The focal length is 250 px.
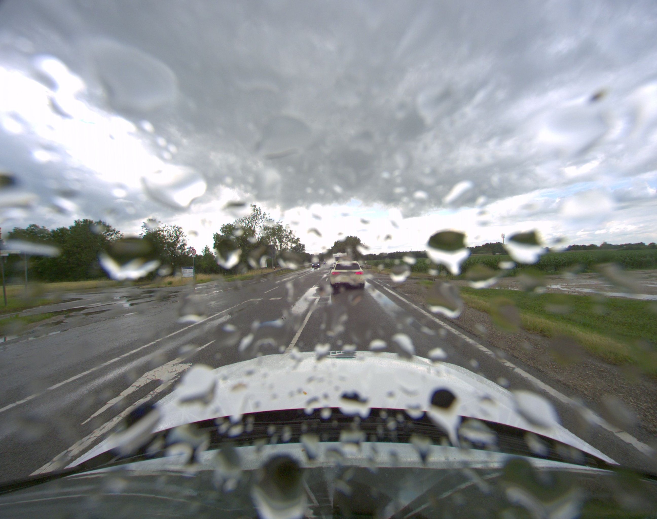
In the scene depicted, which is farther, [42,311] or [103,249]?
[103,249]

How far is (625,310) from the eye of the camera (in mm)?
8040

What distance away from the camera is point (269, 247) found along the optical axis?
46.9 meters

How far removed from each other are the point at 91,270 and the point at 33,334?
174 feet

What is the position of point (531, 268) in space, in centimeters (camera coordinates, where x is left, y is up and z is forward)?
(-1996, -104, 2472)

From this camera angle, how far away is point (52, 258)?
135 ft

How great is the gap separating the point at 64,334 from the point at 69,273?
53.6 metres

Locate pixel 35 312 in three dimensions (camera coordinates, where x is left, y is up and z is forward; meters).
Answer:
(12.26, -2.22, 10.12)

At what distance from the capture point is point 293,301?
9.08 metres

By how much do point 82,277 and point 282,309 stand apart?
56027 mm

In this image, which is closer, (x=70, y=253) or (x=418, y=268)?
(x=418, y=268)

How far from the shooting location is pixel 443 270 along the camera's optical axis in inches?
1097

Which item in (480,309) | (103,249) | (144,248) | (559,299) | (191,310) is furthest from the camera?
(103,249)

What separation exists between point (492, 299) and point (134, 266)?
50269mm

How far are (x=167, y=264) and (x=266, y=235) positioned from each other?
1824 cm

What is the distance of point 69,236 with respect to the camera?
42205 millimetres

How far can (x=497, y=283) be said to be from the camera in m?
16.9

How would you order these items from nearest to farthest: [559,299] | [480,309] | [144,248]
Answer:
1. [480,309]
2. [559,299]
3. [144,248]

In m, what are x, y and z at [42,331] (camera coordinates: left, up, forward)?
(7.96, -1.97, 6.73)

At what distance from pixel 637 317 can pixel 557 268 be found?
889 inches

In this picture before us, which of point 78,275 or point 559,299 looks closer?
point 559,299

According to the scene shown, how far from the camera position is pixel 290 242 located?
193ft

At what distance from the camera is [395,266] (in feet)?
153
